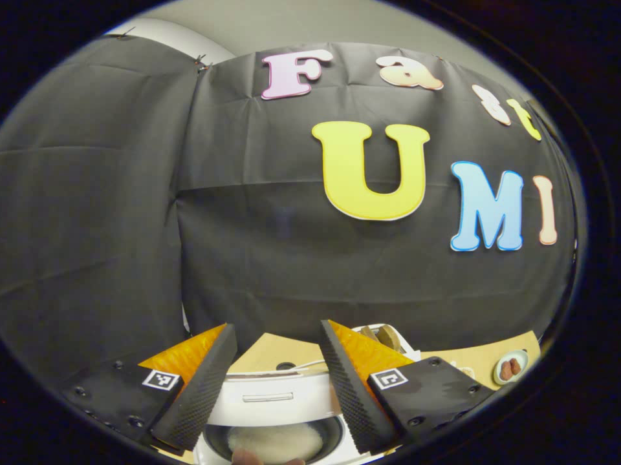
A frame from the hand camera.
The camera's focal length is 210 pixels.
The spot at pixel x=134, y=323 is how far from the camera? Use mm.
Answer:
439
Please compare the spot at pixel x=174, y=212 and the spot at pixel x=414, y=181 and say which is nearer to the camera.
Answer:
spot at pixel x=414, y=181
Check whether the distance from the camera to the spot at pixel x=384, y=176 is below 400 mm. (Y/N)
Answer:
N
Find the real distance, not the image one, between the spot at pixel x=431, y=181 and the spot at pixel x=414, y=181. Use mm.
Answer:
65
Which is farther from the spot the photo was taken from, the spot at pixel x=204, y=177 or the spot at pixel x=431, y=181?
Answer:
spot at pixel x=204, y=177
